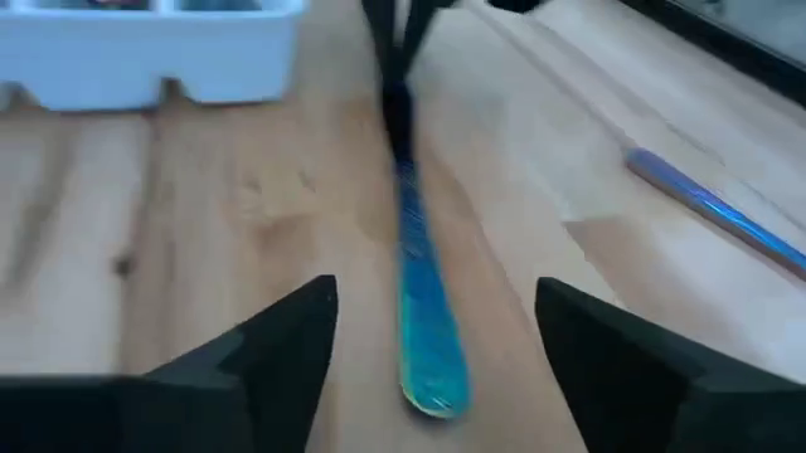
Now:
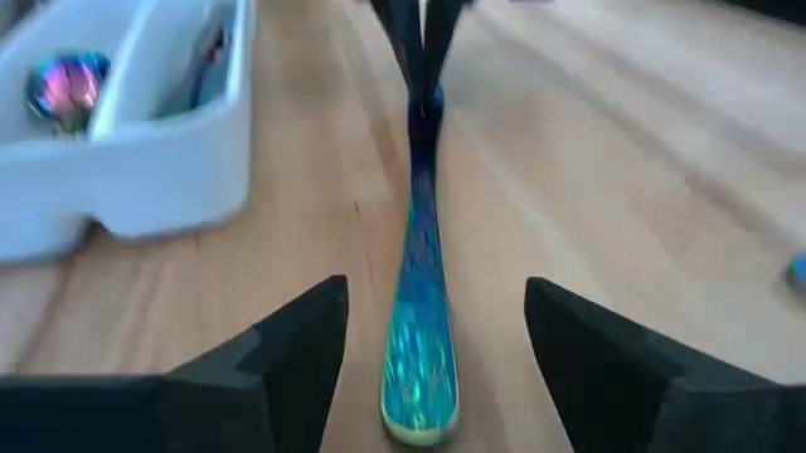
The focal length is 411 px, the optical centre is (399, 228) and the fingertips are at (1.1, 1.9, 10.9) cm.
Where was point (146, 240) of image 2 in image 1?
[209, 108]
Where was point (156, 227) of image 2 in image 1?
[224, 98]
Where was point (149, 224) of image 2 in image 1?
[218, 95]
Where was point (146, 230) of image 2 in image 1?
[216, 100]
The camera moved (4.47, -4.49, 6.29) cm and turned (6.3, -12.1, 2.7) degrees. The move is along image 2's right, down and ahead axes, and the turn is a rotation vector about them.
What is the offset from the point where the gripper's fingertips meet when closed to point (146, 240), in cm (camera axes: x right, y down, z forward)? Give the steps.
In image 1: (209, 108)
Lens distortion: small
Corrected for the turn = (209, 108) rotated by (-6.3, 12.1, -2.7) degrees = (306, 169)
Disparity in x = 306 − 146 = 160 px
Pixels from centre = 306 − 399 = -93 px
Depth = (focal length × move right − pixels from centre × move ahead) / disparity = (411 × 4.47 − (-93) × 6.29) / 160 = (1837.17 − (-584.97)) / 160 = 2422.14 / 160 = 15.1 cm
Right of the camera = (x − centre x) × depth / focal length = (146 − 399) × 15.1 / 411 = -9.3 cm
Down from the camera = (y − centre y) × depth / focal length = (240 − 228) × 15.1 / 411 = 0.4 cm
Offset = (right, down, depth) − fingertips = (-9.3, 0.4, 15.1) − (1.1, 1.9, 10.9) = (-10.4, -1.5, 4.2) cm
Between the fingers? no
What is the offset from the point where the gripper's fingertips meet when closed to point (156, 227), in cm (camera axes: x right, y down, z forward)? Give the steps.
In image 1: (224, 98)
Lens distortion: small
Corrected for the turn = (224, 98) rotated by (-6.3, 12.1, -2.7) degrees = (318, 158)
Disparity in x = 318 − 156 = 162 px
Pixels from centre = 318 − 399 = -81 px
Depth = (focal length × move right − pixels from centre × move ahead) / disparity = (411 × 4.47 − (-81) × 6.29) / 162 = (1837.17 − (-509.49)) / 162 = 2346.66 / 162 = 14.5 cm
Right of the camera = (x − centre x) × depth / focal length = (156 − 399) × 14.5 / 411 = -8.6 cm
Down from the camera = (y − centre y) × depth / focal length = (227 − 228) × 14.5 / 411 = 0.0 cm
Offset = (right, down, depth) − fingertips = (-8.6, 0.0, 14.5) − (1.1, 1.9, 10.9) = (-9.7, -1.9, 3.6) cm
Between the fingers? no
